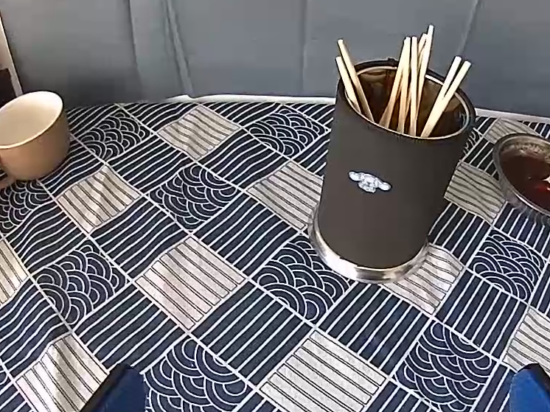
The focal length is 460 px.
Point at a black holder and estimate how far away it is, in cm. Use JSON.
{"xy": [385, 182], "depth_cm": 33.1}
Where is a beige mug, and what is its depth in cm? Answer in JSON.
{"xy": [29, 119], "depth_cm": 43.6}
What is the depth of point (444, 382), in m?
0.362
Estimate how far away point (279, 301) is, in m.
0.393
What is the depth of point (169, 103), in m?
0.547
